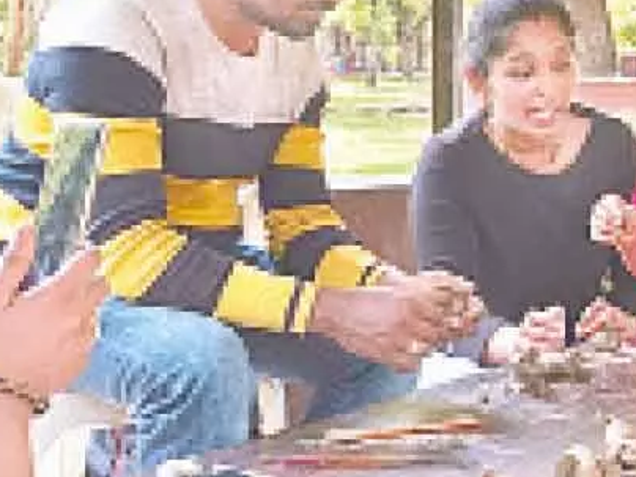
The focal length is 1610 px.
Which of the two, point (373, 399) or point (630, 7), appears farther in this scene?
point (630, 7)

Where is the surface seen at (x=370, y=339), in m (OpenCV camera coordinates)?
(0.08, 0.16, 2.57)

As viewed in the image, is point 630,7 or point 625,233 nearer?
point 625,233

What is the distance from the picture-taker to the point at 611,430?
1950 mm

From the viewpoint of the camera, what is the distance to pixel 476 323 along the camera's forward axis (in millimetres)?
2725

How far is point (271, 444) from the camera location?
208cm

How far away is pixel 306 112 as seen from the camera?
2.98 m

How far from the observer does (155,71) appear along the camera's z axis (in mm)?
2619

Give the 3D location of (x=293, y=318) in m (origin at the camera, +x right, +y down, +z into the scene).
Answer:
(-0.04, 0.13, 2.60)

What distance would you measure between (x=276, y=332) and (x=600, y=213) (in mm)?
601

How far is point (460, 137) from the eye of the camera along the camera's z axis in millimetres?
3094

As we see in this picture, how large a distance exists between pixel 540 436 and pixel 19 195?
1030 mm

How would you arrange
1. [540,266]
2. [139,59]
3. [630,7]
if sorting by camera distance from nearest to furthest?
1. [139,59]
2. [540,266]
3. [630,7]

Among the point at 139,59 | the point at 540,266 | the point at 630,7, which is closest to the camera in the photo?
the point at 139,59

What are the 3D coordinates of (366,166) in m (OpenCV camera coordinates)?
(0.16, -0.25, 5.52)

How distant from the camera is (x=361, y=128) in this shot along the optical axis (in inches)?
233

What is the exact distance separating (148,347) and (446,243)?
2.44 feet

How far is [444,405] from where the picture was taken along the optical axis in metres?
2.31

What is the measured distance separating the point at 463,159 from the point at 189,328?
0.76m

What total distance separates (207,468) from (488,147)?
1.30 m

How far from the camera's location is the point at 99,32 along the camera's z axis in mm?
2566

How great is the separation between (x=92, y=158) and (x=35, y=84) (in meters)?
1.02
